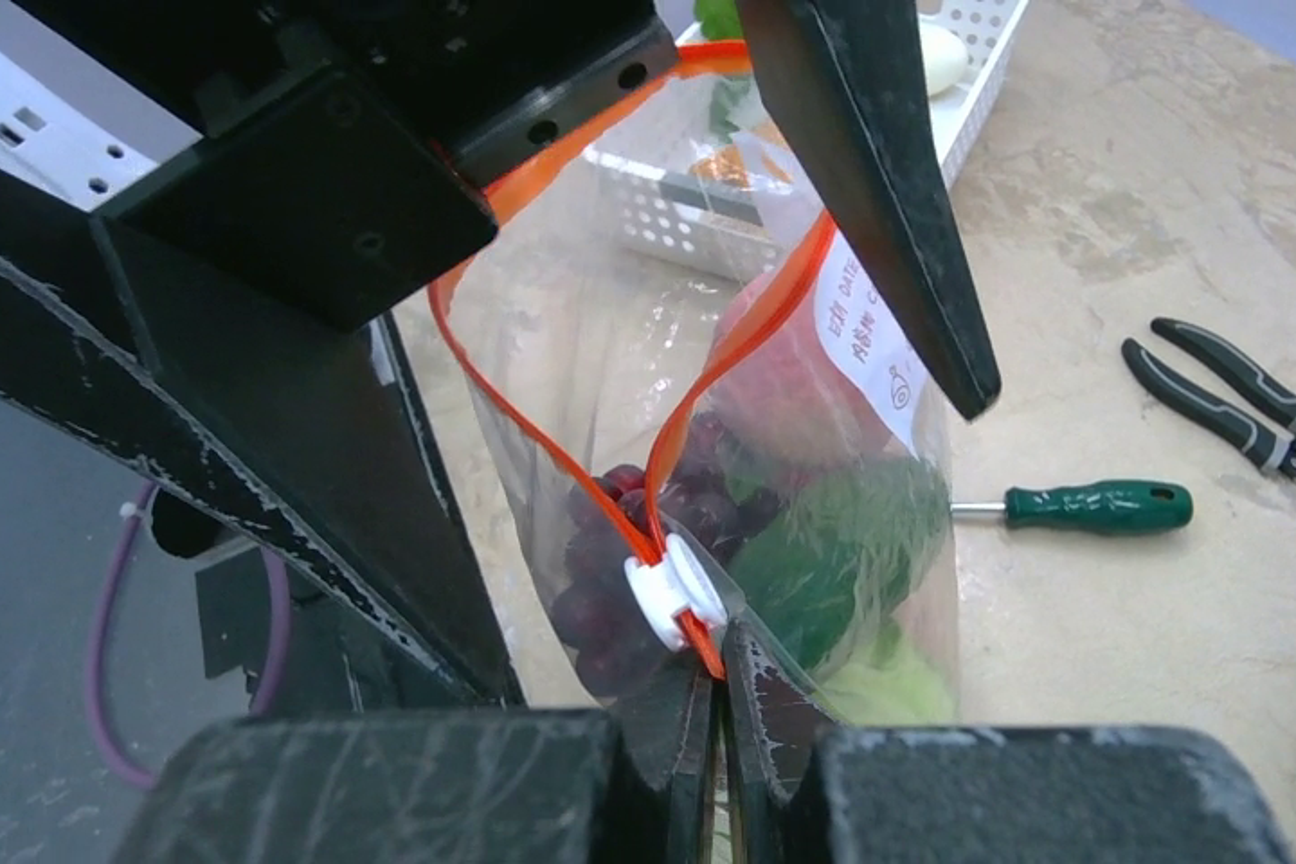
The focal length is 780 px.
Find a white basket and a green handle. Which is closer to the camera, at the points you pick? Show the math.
White basket: pixel (693, 225), depth ≈ 47.8 cm
Green handle: pixel (1113, 504), depth ≈ 38.0 cm
Comparison: 38.0 < 47.8
Closer: green handle
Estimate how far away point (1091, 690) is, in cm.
35.2
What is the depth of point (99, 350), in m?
0.093
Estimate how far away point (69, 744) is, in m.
0.370
